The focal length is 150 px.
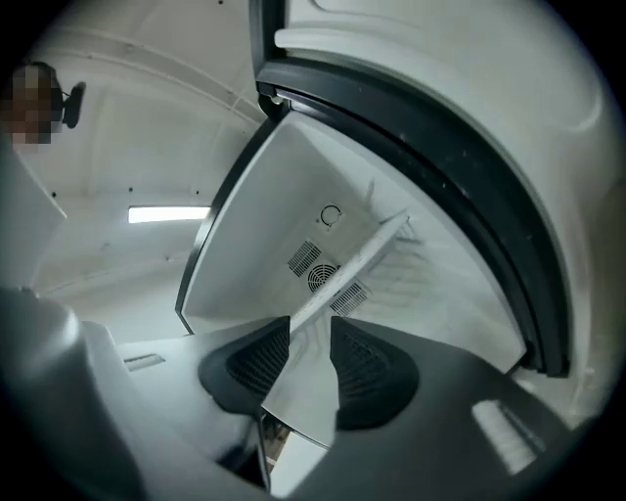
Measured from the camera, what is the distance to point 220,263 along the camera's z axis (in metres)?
0.213

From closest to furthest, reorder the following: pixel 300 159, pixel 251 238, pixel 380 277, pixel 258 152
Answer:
1. pixel 258 152
2. pixel 300 159
3. pixel 251 238
4. pixel 380 277

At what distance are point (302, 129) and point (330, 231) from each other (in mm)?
223

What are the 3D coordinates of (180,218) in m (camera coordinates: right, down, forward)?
(-1.657, -0.361, 1.483)

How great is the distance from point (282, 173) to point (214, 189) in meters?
2.748

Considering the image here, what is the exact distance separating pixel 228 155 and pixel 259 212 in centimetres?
256.0

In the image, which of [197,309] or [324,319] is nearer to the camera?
[197,309]

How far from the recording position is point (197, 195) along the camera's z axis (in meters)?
1.978

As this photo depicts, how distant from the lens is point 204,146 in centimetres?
154.7

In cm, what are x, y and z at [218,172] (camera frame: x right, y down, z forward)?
(-152.5, -121.8, 202.9)

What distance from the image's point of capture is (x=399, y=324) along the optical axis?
0.938 ft

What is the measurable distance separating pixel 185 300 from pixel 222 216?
182 millimetres

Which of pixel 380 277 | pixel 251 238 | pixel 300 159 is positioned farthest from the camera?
pixel 380 277

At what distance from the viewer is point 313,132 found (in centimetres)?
12.4

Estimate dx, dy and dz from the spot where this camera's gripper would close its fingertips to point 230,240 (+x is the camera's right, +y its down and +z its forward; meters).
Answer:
(-0.110, -0.063, 0.090)

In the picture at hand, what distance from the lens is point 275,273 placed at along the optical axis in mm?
379

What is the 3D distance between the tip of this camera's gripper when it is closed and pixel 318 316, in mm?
273

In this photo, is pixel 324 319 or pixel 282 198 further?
pixel 324 319

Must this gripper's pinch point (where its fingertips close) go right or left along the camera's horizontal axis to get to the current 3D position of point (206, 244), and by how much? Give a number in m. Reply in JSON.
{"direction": "left", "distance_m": 0.132}

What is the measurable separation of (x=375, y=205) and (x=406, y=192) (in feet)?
0.332

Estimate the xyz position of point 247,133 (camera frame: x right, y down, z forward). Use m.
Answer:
(-1.014, -1.798, 1.890)

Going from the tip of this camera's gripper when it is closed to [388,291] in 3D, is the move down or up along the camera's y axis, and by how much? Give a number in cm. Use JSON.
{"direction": "down", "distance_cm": 4.2}

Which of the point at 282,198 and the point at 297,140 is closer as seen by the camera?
the point at 297,140

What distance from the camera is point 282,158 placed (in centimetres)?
15.7

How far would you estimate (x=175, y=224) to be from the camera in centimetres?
190.2

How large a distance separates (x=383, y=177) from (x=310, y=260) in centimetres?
25.9

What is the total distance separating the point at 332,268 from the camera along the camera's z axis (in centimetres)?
33.2
